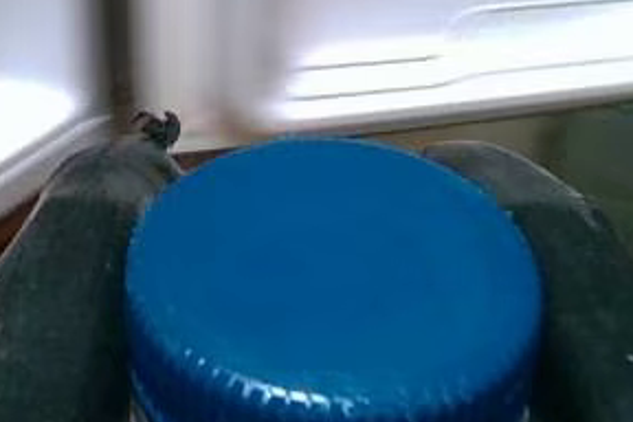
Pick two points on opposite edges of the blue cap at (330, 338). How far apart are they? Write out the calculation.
Actual size ~ 2.8 cm
Edge pixels: (130, 338), (535, 338)
Size in the image = 535 - 130 = 405 px
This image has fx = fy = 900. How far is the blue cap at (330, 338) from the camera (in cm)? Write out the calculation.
Depth = focal length * actual size / size in the image = 900 * 2.8 / 405 = 6.2 cm
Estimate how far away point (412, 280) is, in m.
0.064
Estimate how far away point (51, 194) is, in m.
0.080
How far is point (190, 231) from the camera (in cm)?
6.8
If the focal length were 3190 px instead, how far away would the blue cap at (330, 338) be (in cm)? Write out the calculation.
Depth = focal length * actual size / size in the image = 3190 * 2.8 / 405 = 22.1 cm
